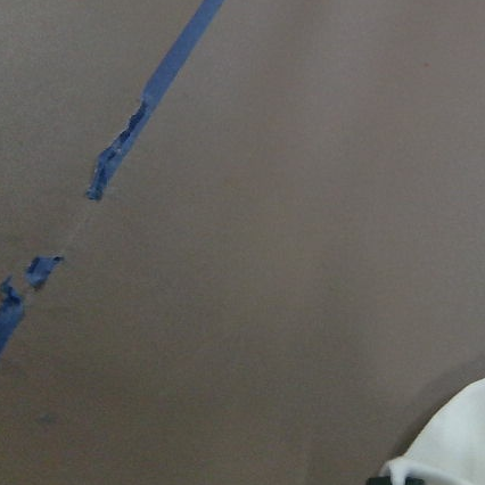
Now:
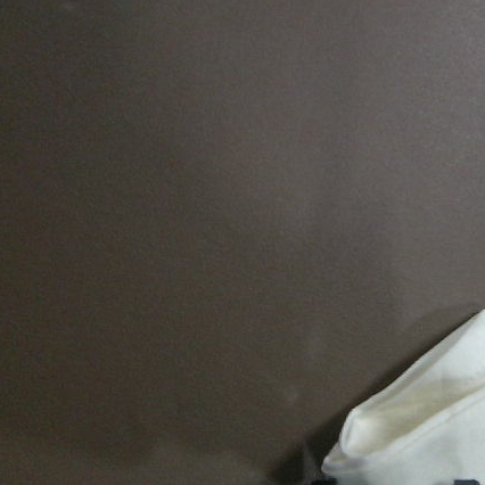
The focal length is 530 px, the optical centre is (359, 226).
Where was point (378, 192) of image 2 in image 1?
out of view
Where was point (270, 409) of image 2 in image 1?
out of view
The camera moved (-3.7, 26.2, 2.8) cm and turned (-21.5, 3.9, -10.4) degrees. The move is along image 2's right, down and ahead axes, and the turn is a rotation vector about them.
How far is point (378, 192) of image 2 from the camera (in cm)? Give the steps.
In image 1: out of view, so can't triangulate
Depth by eye: about 17.7 cm
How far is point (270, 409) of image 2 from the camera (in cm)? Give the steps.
In image 1: out of view, so can't triangulate
Depth by eye: about 16.5 cm
